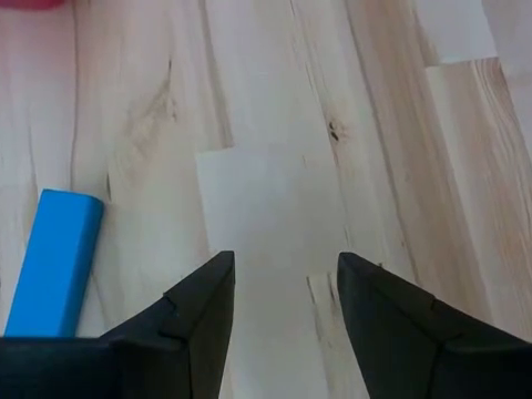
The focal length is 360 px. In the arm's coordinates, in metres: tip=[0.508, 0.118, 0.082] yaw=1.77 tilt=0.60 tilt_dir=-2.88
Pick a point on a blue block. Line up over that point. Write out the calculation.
Blue block: at (57, 266)
Where the gripper would land: (281, 275)
Error right in the picture ≈ -0.098 m
Error up in the picture ≈ 0.004 m
Picture right, in the arm's axes = (cos(yaw), sin(yaw)) = (cos(1.77), sin(1.77)) = (-0.198, 0.980)
Picture up, in the arm's axes = (-sin(yaw), cos(yaw)) = (-0.980, -0.198)
Move = error right · picture right + error up · picture up = -0.098 · (-0.198, 0.980) + 0.004 · (-0.980, -0.198) = (0.015, -0.097) m
New position = tip + move = (0.508, 0.118) + (0.015, -0.097) = (0.523, 0.021) m
Length of the move = √(0.015² + (-0.097)²) = 0.098 m
Lined up before moving (within 0.02 m)? 0.098 ≥ 0.02, so no
